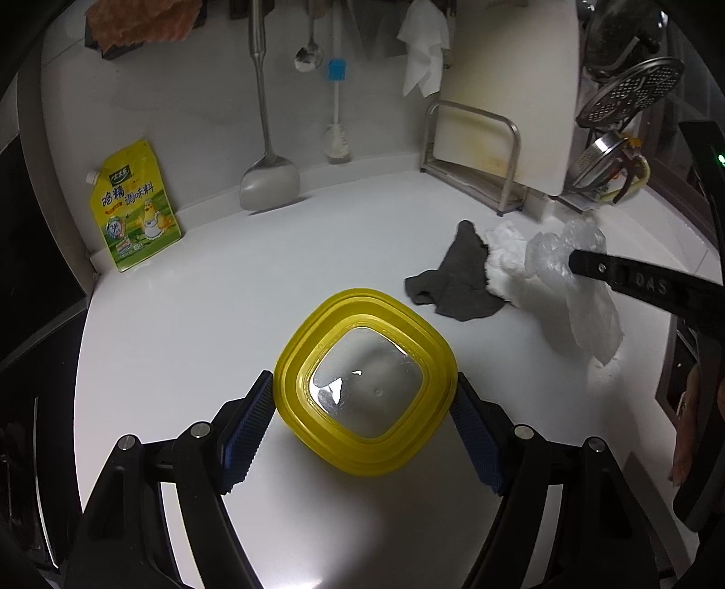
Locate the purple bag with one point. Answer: Not in the image
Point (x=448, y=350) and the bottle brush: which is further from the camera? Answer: The bottle brush
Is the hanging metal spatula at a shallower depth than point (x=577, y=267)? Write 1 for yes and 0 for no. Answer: 0
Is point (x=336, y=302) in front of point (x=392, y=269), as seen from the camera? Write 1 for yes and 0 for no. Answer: 1
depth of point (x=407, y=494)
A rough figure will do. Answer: 15 cm
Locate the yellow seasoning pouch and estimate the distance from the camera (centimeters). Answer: (x=136, y=209), 29 cm
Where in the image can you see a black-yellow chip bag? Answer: No black-yellow chip bag visible
